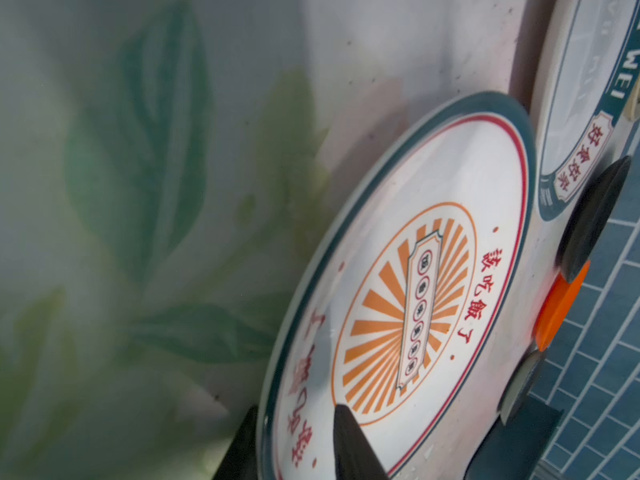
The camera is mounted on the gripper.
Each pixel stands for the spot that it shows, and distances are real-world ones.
1. How far apart, point to point, are the point at (529, 369) and the point at (507, 332)? Spell it out.
Twenty-one centimetres.
2. From where this photo was taken, how far away is the point at (411, 319)? Spell it out.
Thirteen centimetres.
3. Estimate depth: the point at (81, 143). Spell it out.
Four centimetres.
4. Looking at this photo, what's the depth of the point at (529, 369)? Spell it out.
Forty-seven centimetres.
5. the depth at the point at (403, 52)? Spell it out.
Nine centimetres.
6. Straight-line distance, the point at (81, 143) to the point at (445, 313)? Spell it out.
Seventeen centimetres.
